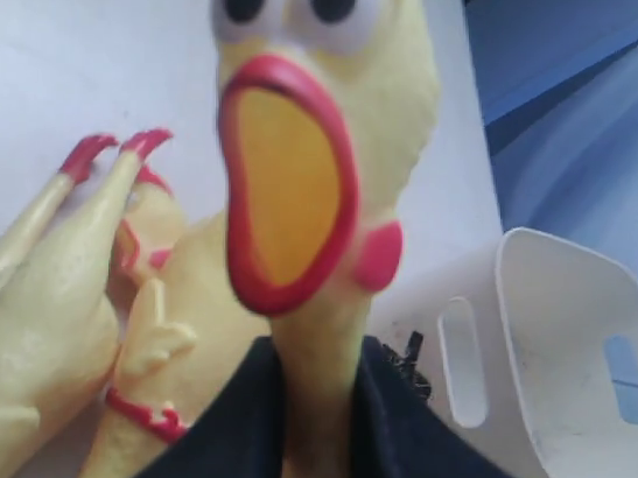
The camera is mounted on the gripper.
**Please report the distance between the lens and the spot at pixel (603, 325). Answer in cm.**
54.4

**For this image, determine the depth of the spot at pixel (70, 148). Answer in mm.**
364

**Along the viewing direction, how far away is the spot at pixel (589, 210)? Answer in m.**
0.826

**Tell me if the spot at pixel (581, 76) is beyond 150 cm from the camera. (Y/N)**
N

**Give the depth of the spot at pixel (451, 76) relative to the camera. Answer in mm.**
754

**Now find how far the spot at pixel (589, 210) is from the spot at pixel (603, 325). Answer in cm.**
33.1

